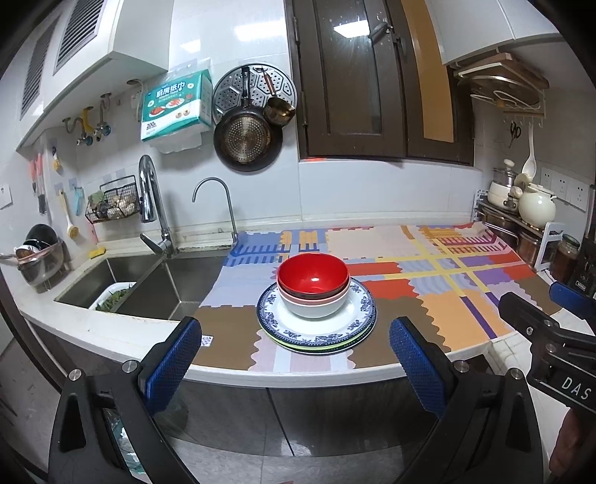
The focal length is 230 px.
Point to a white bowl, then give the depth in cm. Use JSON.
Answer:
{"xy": [315, 307], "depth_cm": 35.5}

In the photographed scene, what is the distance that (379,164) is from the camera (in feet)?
2.311

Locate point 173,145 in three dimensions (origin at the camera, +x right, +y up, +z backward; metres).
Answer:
(-0.398, 0.351, -0.611)

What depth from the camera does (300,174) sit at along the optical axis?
2.408 feet

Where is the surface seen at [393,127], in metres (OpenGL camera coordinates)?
(0.318, 0.408, -0.610)

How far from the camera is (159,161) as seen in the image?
706mm

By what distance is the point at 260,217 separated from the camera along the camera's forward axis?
0.805 metres

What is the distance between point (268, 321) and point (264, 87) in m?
0.685

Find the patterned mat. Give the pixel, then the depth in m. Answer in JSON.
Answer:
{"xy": [428, 276], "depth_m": 0.501}

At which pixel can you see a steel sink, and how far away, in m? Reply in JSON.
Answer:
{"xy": [149, 279], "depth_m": 0.650}

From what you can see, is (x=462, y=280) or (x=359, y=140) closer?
(x=462, y=280)

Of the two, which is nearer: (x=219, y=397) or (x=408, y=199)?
(x=219, y=397)

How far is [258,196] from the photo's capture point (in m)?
0.772

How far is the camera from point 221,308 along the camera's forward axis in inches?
18.31

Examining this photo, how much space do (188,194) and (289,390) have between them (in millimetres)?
736

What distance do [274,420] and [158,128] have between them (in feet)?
2.848

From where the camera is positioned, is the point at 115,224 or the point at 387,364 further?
the point at 115,224

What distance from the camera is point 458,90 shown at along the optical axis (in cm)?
58.3

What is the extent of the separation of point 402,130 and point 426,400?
30.16 inches

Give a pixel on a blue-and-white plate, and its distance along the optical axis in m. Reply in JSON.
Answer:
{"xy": [317, 328], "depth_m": 0.368}

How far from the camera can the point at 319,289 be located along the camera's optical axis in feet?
1.375

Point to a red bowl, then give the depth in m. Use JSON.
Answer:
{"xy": [313, 277], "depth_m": 0.431}
